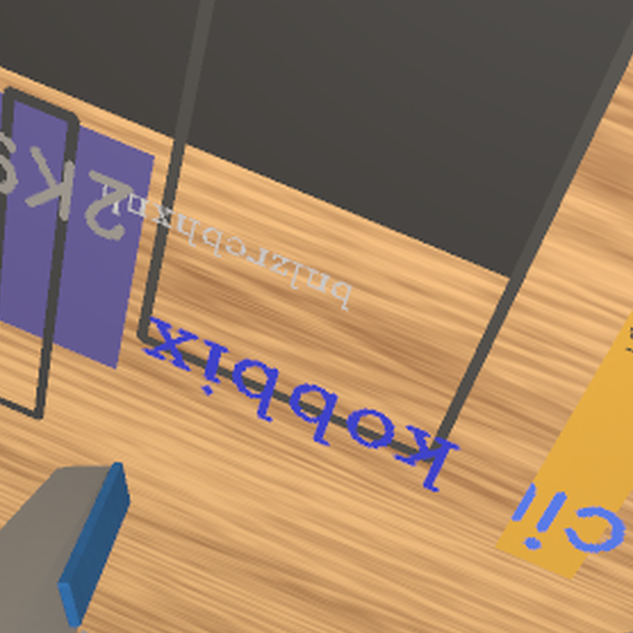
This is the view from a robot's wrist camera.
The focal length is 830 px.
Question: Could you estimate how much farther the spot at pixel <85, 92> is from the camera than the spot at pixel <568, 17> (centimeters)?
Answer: The front-to-back separation from the spot at pixel <568, 17> back to the spot at pixel <85, 92> is 2.7 cm.

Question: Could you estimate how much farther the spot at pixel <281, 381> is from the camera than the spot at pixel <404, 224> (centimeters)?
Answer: The front-to-back separation from the spot at pixel <404, 224> back to the spot at pixel <281, 381> is 2.2 cm.

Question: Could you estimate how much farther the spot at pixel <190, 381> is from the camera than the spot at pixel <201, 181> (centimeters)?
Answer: The front-to-back separation from the spot at pixel <201, 181> back to the spot at pixel <190, 381> is 2.1 cm.

